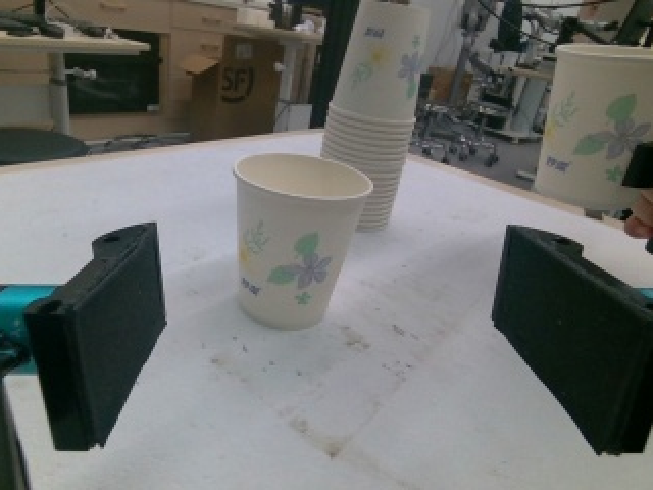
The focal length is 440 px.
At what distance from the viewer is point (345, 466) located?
0.573ft

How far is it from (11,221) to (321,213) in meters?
0.235

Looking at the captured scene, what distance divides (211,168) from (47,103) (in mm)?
1698

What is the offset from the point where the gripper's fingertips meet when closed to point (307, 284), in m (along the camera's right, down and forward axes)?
(-0.011, 0.013, 0.116)

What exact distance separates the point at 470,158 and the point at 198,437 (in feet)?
11.867

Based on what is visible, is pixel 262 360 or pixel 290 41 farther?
pixel 290 41

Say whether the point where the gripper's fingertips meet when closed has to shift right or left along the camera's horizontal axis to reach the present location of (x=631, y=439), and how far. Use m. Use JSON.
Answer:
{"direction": "right", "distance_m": 0.047}

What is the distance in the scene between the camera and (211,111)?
2503 mm

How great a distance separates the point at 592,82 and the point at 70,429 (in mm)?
271

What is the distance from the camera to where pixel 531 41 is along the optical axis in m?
3.801

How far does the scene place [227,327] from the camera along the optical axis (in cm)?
23.5

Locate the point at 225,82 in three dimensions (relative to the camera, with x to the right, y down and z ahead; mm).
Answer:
(-565, -904, 2424)

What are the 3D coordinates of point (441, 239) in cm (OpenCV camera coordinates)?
(10.0, -0.5, 39.8)

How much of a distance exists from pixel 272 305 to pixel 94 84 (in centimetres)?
261.7

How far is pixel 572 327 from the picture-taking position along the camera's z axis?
3.25 inches

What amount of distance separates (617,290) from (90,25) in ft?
6.106

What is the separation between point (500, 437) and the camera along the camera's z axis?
20.4cm

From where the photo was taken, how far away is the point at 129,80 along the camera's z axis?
248.7 cm

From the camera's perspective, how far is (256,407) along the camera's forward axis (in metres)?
0.192

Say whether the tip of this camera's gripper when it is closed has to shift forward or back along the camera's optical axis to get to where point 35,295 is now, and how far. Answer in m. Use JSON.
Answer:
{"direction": "back", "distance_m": 0.042}

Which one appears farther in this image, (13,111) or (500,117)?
(500,117)

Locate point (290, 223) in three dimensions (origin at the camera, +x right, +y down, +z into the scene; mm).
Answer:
(-17, -10, 207)

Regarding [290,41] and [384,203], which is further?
[290,41]

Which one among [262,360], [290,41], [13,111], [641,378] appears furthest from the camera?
[290,41]

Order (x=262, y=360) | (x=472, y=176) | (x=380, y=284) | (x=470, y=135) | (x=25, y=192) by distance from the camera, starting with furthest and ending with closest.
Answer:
1. (x=470, y=135)
2. (x=472, y=176)
3. (x=25, y=192)
4. (x=380, y=284)
5. (x=262, y=360)

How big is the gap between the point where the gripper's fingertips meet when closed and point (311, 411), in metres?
0.106

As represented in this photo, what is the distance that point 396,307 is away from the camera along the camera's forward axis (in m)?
0.285
